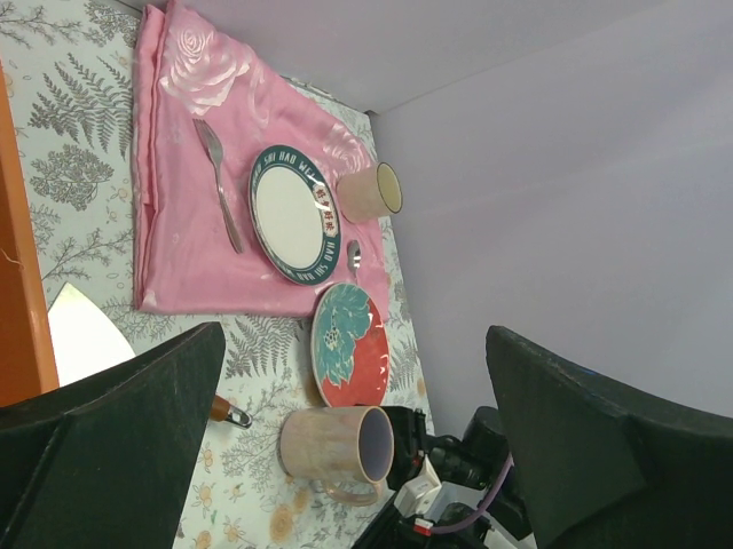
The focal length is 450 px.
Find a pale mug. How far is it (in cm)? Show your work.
Location: (329, 445)
Endpoints: (280, 456), (392, 456)
Span in pixels = 392 - 280 = 112 px
True span ≈ 13.7 cm
Depth = focal length · true span / span in pixels = 450 · 13.7 / 112 = 55.0 cm
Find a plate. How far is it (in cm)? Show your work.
Location: (293, 212)
Endpoints: (270, 147), (318, 283)
Span in pixels = √((318 - 270)² + (283 - 147)²) = 144 px
True span ≈ 19.8 cm
Depth = focal length · true span / span in pixels = 450 · 19.8 / 144 = 61.9 cm
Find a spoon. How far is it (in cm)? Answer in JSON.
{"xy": [352, 251], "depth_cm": 75.6}
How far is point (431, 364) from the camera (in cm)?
97.9
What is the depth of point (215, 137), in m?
0.54
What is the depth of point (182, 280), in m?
0.46
